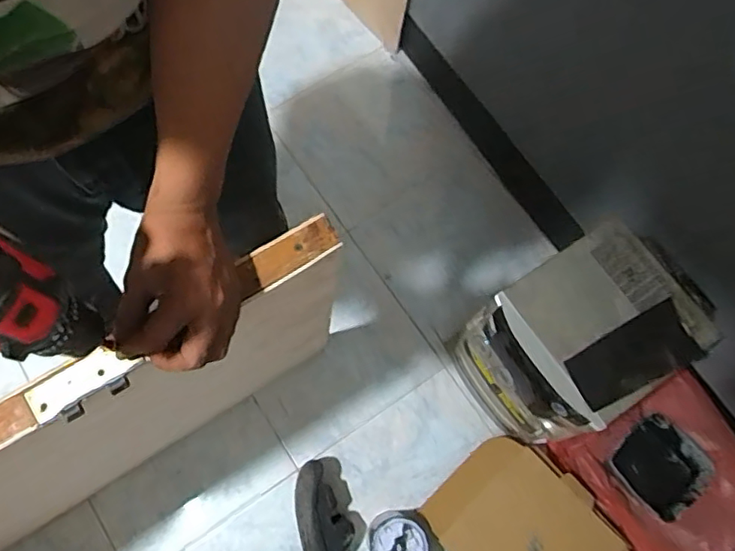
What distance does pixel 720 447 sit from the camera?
1.196m

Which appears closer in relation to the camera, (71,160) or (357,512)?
(71,160)

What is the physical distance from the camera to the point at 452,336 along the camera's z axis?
1.322 m

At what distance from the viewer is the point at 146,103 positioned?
439mm

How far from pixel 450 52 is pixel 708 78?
69.2cm

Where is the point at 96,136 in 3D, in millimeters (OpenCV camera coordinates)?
(-217, -111, 446)

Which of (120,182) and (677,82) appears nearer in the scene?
(120,182)

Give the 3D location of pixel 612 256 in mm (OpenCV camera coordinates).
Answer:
(468, -37, 1109)

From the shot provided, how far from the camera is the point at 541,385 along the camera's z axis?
1002mm

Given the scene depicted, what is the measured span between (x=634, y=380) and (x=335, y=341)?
63.2 cm

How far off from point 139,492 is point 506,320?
0.848 m

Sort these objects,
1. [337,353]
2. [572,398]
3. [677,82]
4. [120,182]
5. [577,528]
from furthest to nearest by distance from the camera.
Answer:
[337,353]
[577,528]
[572,398]
[677,82]
[120,182]

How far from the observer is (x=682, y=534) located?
44.82 inches

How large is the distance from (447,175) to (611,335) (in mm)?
617

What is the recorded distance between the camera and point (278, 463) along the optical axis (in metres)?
1.220

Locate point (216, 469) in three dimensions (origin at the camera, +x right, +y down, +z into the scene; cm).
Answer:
(-32.5, 41.7, 120.9)

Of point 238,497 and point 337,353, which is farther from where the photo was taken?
point 337,353

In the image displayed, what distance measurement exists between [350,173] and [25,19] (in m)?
1.193

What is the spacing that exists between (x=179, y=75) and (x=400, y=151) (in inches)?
44.72

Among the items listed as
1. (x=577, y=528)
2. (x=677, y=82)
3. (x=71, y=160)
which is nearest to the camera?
(x=71, y=160)

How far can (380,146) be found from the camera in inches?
59.08

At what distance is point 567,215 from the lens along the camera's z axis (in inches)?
52.12

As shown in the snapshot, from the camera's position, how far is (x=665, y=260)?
106.2 centimetres
